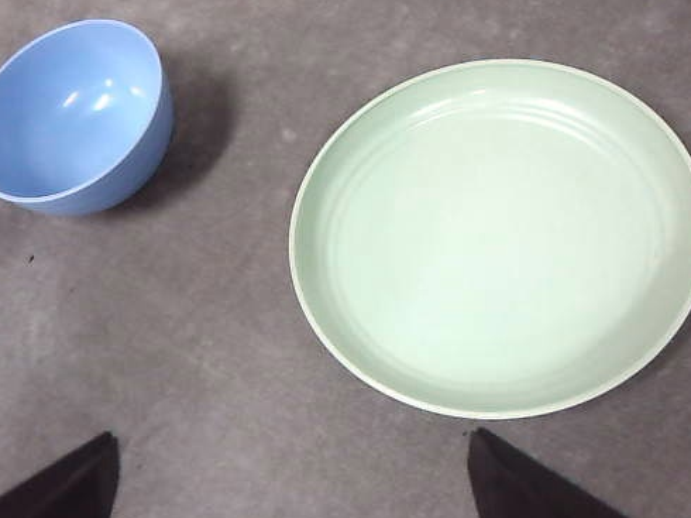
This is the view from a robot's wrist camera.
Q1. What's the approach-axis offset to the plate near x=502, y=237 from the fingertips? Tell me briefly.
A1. The axial distance from the jaws to the plate near x=502, y=237 is 8.7 in.

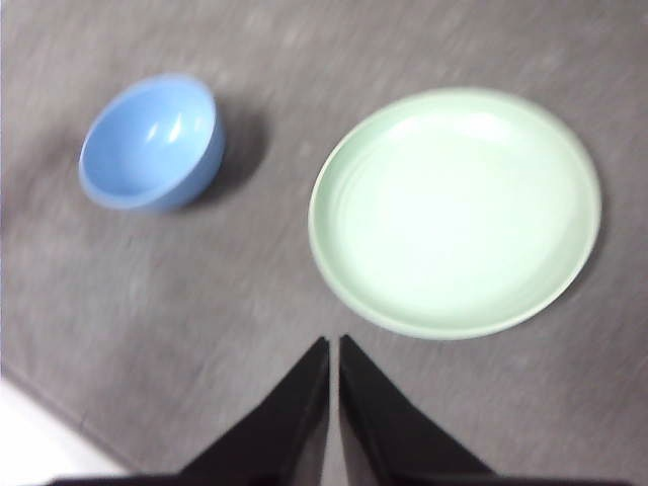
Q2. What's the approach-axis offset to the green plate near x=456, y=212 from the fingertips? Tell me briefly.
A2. The axial distance from the jaws to the green plate near x=456, y=212 is 9.0 in.

